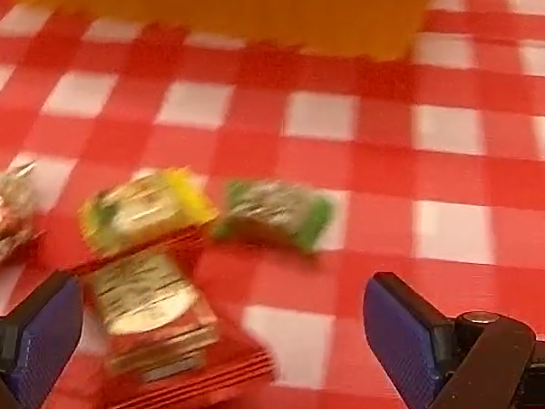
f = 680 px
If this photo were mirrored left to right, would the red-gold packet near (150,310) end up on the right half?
yes
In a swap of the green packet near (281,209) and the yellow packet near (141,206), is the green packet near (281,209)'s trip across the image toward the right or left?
left
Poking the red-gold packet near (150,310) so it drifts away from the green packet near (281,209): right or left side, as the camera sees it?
right
